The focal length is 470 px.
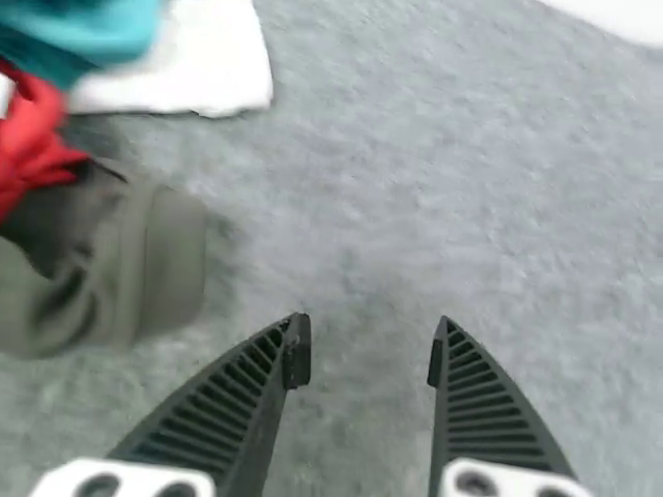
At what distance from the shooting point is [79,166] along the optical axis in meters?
0.17

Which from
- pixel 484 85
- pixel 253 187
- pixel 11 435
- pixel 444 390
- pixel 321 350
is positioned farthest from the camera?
pixel 484 85

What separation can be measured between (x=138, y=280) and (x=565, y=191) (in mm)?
277

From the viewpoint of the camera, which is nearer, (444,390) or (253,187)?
(444,390)

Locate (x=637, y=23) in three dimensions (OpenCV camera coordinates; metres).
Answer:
(0.300, -0.229, 0.471)

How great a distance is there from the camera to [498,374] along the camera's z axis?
0.10 m

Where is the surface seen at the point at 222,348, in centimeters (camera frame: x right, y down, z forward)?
(-4.7, 3.9, 18.5)

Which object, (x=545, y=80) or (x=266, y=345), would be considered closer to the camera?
(x=266, y=345)

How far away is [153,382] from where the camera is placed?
17.1 centimetres

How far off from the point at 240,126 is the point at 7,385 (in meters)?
0.15

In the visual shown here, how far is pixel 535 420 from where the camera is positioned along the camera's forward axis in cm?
8.9

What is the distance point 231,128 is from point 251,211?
48 millimetres

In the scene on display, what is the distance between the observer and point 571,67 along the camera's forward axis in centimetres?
38.7

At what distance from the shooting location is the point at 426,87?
30.7cm

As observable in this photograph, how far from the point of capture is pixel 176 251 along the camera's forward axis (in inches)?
5.43

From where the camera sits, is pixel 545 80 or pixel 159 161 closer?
pixel 159 161

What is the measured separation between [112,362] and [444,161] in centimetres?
20.6

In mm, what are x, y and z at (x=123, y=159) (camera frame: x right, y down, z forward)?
(-95, -39, 205)

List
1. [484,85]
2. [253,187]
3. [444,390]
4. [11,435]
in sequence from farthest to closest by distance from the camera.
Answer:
1. [484,85]
2. [253,187]
3. [11,435]
4. [444,390]

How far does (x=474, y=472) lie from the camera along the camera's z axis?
2.89 inches

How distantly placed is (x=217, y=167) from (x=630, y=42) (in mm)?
446

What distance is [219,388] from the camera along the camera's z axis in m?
0.10
